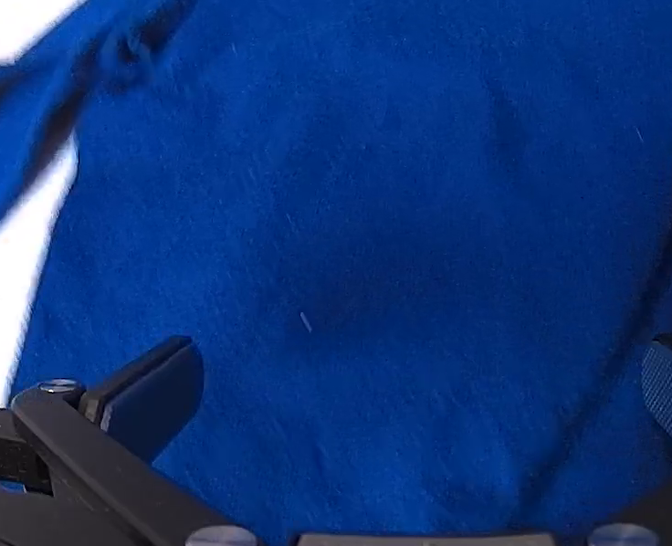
Quick one: depth of pixel (113, 73)?
(a) 17.7 centimetres (b) 27.4 centimetres
b
If you measured from the camera, would pixel (246, 426) or pixel (36, 153) be closer?
(a) pixel (246, 426) (b) pixel (36, 153)
a
What's the depth to pixel (25, 208)?
(a) 26.1 centimetres (b) 13.2 centimetres (c) 102.1 centimetres (d) 51.6 centimetres
a
Tell me the distance between pixel (185, 281) and pixel (497, 162).
(a) 10.0 centimetres (b) 4.6 centimetres
a
At what distance from the camera does pixel (185, 281) appear?
(a) 10.8 centimetres (b) 20.9 centimetres (c) 5.6 centimetres
b
